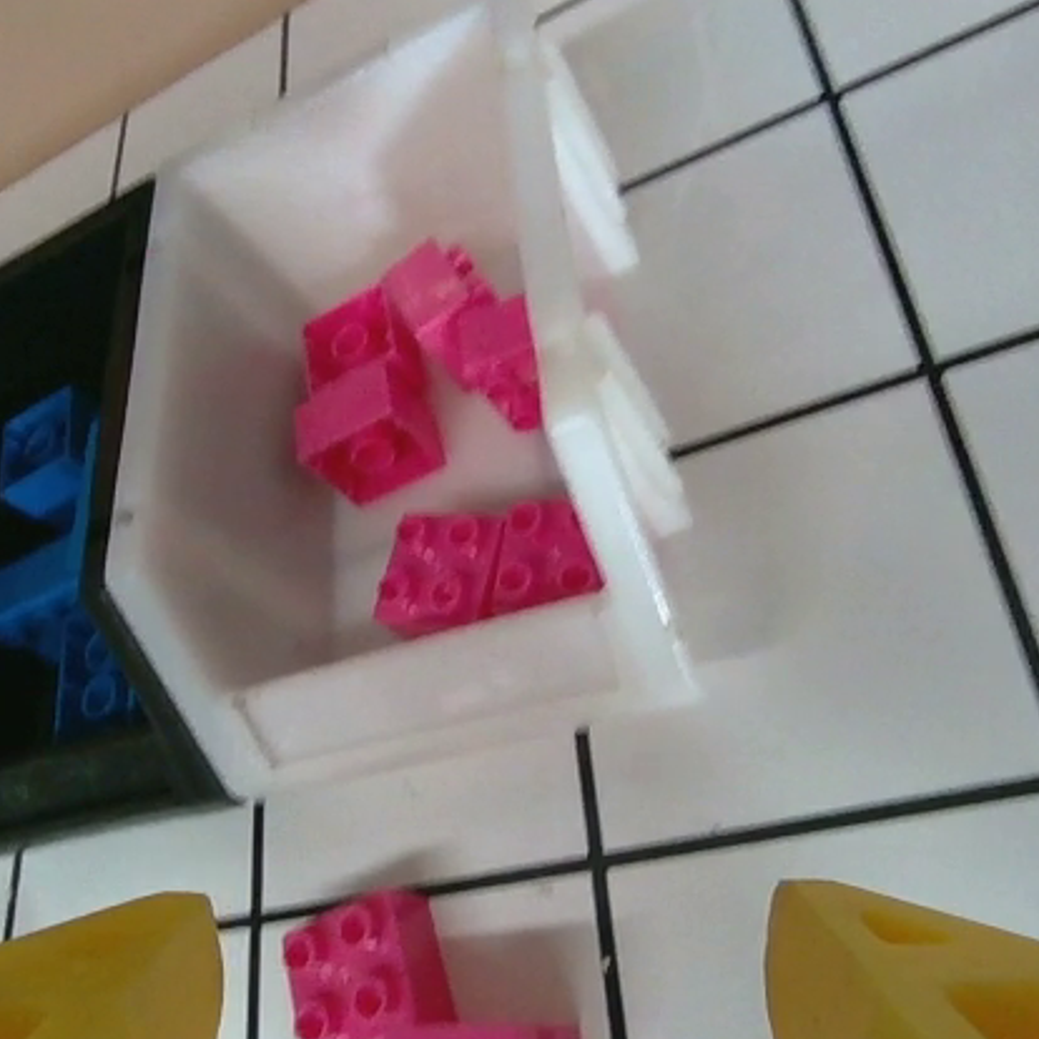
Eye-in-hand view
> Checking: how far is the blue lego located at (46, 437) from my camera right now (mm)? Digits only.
335
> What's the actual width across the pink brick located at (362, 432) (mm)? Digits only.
39
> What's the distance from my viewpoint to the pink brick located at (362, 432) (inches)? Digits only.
10.8
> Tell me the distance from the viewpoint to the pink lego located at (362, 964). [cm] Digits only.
22.5
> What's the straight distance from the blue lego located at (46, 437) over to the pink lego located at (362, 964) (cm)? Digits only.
21.1
